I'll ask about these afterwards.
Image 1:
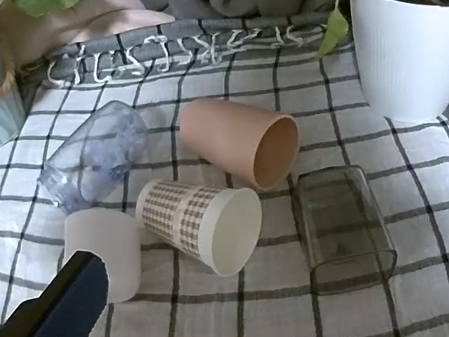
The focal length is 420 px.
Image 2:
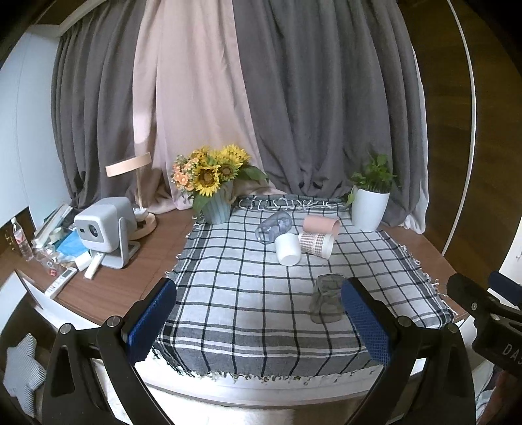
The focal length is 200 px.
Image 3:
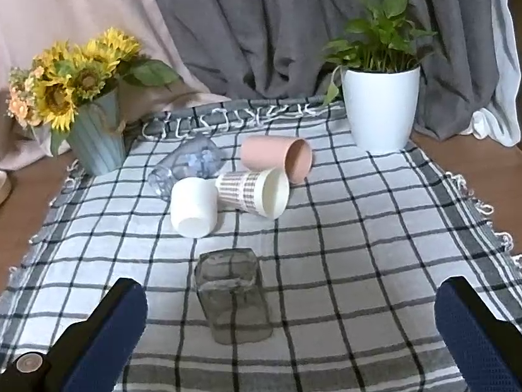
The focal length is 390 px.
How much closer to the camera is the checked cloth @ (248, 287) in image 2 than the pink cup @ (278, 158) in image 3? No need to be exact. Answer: 145 millimeters
